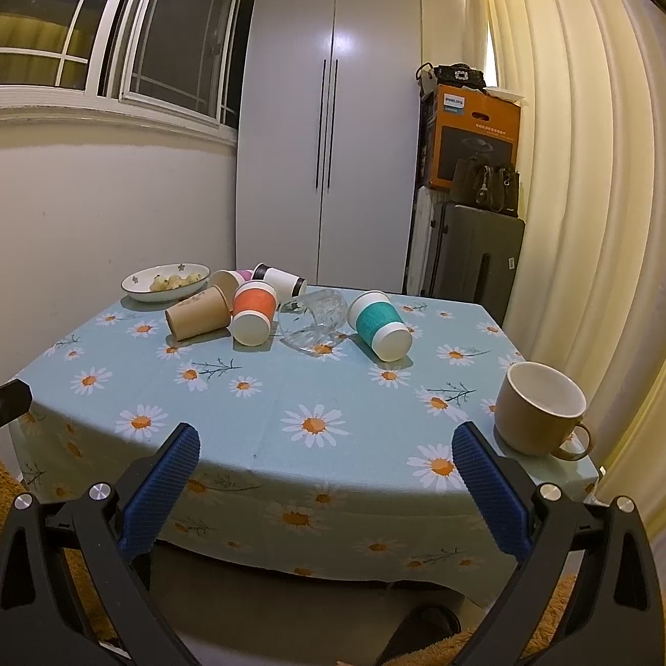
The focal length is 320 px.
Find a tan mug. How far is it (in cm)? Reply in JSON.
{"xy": [533, 410], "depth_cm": 23.9}
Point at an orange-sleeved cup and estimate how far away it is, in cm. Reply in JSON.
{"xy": [254, 299], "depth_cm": 44.9}
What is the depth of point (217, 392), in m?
0.348
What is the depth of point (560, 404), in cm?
27.3
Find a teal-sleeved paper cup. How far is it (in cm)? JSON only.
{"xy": [374, 317], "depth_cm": 42.8}
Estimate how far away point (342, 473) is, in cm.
25.8
